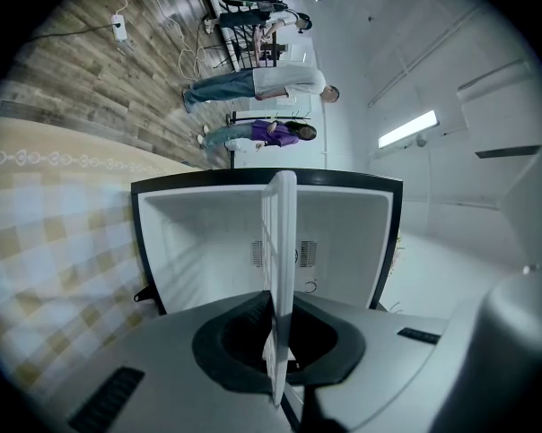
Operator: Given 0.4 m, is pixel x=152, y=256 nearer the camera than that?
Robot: Yes.
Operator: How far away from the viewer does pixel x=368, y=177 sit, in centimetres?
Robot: Approx. 17.2 cm.
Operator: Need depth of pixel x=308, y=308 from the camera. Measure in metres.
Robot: Approx. 0.069 m.
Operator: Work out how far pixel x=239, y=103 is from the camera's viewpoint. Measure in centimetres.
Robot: Approx. 290.9 cm.
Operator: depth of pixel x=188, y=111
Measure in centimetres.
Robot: Approx. 135.7 cm.
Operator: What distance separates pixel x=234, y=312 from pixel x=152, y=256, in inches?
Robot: Approx. 8.4 in.
